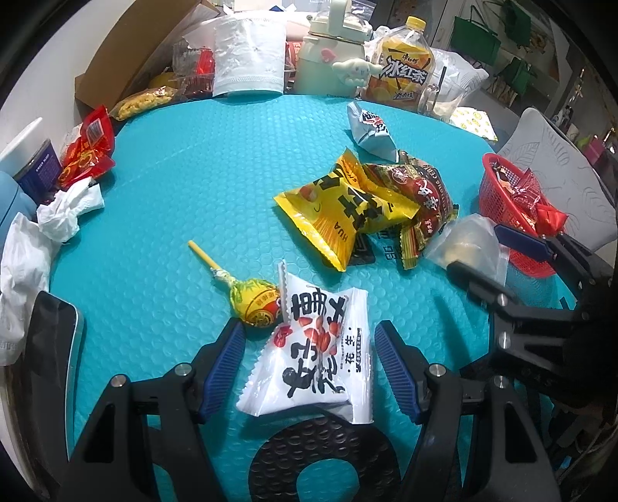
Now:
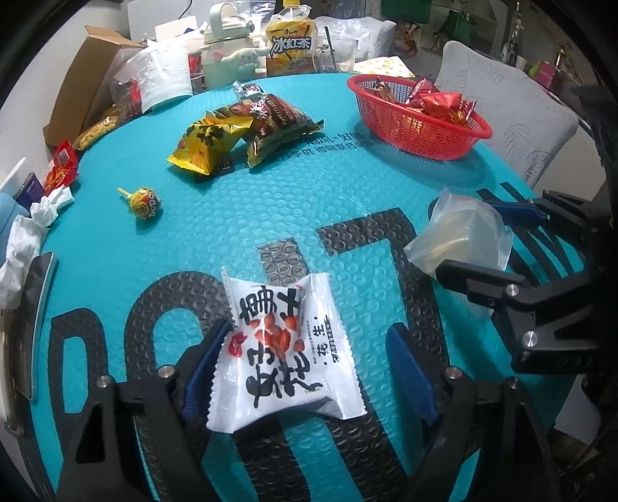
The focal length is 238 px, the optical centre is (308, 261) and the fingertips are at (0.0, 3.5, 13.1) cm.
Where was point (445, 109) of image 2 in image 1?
[552, 230]
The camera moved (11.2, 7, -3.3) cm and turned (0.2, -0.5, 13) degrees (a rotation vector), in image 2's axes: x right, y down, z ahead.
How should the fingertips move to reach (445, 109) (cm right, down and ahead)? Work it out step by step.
Same point in image 1: (552, 230)
Lens distortion: too large to triangulate
Estimated depth: about 18.7 cm
Right of the camera: about 15.0 cm
Down from the camera: about -16.6 cm
Offset = (right, down, depth) - fingertips = (15.0, -16.6, 18.7) - (0.0, 3.5, 13.1) = (15.0, -20.1, 5.6) cm
Would closing now pinch that exact spot? no
